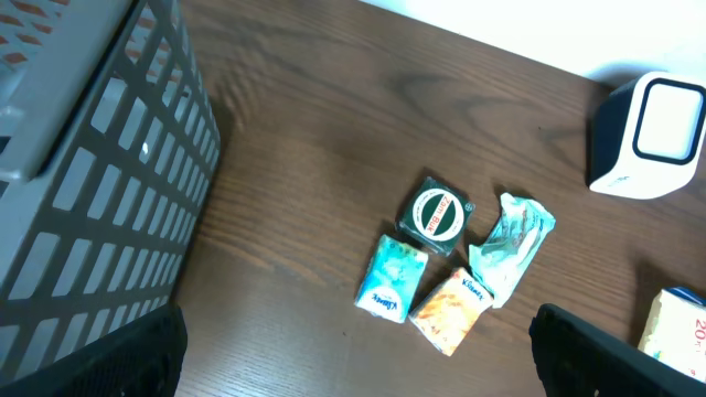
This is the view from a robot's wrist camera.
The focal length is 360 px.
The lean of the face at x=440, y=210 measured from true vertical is 89°.
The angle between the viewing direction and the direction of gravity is 14°.
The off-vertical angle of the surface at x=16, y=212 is 81°.
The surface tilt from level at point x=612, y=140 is 79°.
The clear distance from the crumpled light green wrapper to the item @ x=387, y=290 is 47 mm.
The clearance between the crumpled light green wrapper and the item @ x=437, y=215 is 13 mm.
